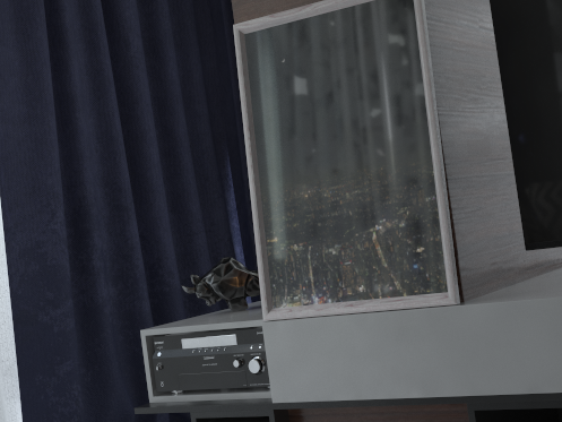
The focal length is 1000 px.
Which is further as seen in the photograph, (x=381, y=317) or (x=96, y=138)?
(x=96, y=138)

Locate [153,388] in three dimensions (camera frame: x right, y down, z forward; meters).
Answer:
(-0.32, 0.45, 2.63)

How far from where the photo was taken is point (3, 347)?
10.8 feet

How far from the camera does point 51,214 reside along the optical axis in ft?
11.1

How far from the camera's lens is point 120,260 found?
364cm

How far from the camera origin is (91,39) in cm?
364

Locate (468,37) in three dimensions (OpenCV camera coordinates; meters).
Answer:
(0.44, -0.40, 2.29)

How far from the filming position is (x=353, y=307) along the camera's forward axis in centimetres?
220

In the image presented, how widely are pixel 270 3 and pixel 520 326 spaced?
946 millimetres

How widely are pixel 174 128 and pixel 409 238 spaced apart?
77.7 inches

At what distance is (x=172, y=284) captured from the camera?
3.79m

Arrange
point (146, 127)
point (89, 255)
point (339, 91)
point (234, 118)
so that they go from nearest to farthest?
point (339, 91) → point (89, 255) → point (146, 127) → point (234, 118)

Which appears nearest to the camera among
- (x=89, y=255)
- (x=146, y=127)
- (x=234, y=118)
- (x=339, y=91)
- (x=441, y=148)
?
(x=441, y=148)

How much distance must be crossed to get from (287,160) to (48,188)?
1336 millimetres

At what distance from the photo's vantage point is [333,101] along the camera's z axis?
223 centimetres

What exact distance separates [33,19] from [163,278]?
1036mm

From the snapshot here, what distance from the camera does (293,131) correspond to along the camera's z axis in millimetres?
2296

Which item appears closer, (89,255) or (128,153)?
(89,255)

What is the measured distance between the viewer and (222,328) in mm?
2480

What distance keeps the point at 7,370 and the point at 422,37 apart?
6.14 ft

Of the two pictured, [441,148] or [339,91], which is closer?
[441,148]

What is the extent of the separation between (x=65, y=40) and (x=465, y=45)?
5.70 feet

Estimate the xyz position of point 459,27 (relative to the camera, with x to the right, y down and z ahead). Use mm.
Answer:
(409, -421, 2255)
